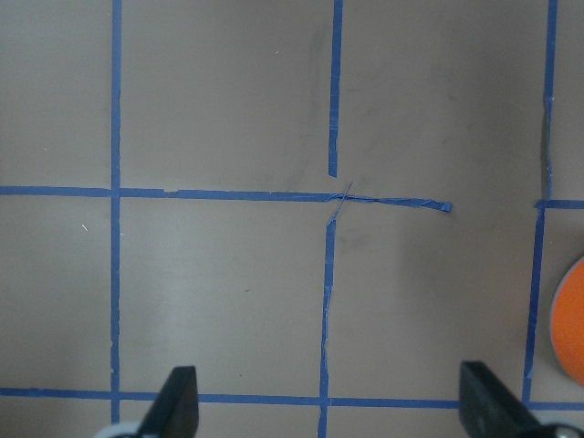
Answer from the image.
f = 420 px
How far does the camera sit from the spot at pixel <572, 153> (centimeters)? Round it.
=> Approximately 47 cm
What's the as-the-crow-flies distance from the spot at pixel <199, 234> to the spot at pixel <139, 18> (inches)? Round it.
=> Approximately 10 in
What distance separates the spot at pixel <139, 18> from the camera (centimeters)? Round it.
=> Approximately 46 cm
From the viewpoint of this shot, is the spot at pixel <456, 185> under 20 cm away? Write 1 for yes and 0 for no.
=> 0
